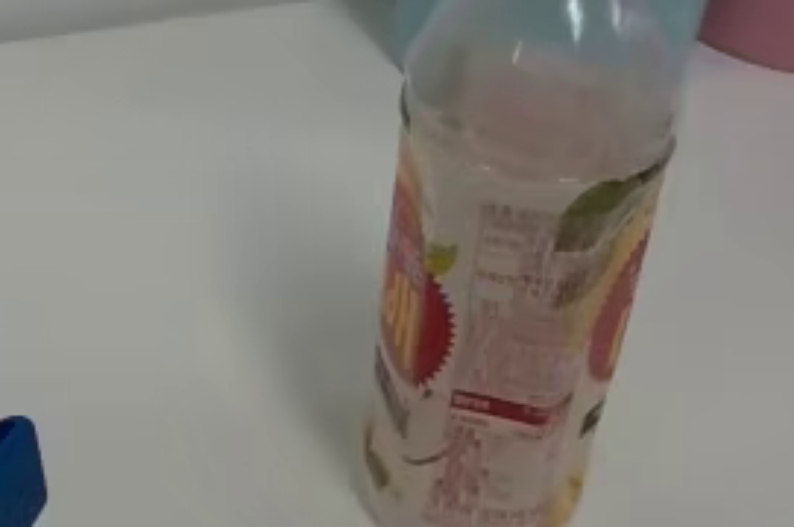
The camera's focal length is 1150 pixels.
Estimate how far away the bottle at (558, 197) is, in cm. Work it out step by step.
Real size ~ 6.3 cm
Endpoints: (395, 178), (651, 208)
Size in the image = sqrt((651 - 395)**2 + (208 - 178)**2) = 258 px
Depth = focal length * real size / size in the image = 1150 * 6.3 / 258 = 28.1 cm
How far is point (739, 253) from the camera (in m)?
0.467
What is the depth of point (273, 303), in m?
0.410
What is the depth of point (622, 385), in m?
0.396
